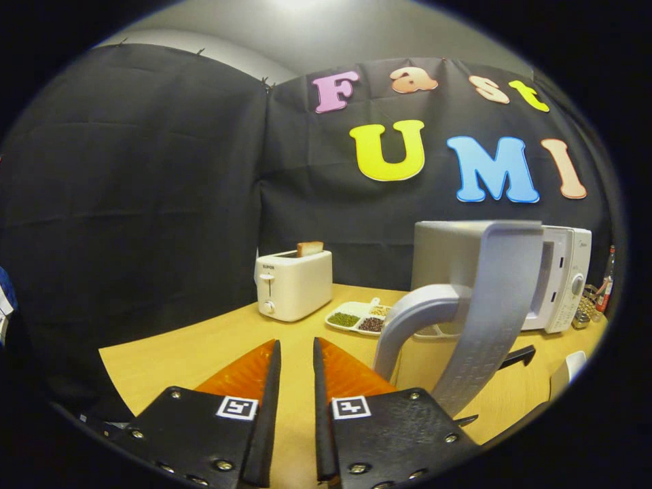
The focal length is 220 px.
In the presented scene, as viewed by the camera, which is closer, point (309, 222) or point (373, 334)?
point (373, 334)

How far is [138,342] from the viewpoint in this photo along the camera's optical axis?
0.986 ft

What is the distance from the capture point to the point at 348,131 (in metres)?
0.85

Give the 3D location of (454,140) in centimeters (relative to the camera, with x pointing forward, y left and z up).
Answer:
(66.4, -50.5, 45.7)

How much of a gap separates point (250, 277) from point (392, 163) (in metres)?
0.80

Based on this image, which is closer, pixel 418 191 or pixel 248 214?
pixel 418 191

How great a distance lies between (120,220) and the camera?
0.49m

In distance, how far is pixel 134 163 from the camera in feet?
1.65

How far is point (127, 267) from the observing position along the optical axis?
0.51 m

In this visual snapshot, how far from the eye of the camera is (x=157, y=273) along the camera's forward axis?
0.60 metres

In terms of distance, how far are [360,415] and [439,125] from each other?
3.245 feet

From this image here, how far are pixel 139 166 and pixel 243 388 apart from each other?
850mm

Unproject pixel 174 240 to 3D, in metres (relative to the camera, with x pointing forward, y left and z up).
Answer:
(0.664, 0.539, 0.024)

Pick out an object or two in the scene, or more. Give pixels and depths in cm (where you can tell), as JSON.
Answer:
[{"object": "microwave door", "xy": [488, 305]}, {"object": "counter", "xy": [179, 356], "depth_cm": 28.4}]

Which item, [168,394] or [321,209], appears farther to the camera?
[321,209]

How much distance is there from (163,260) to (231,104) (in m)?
0.89

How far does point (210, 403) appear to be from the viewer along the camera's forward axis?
55 mm

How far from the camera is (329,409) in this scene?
0.06 meters
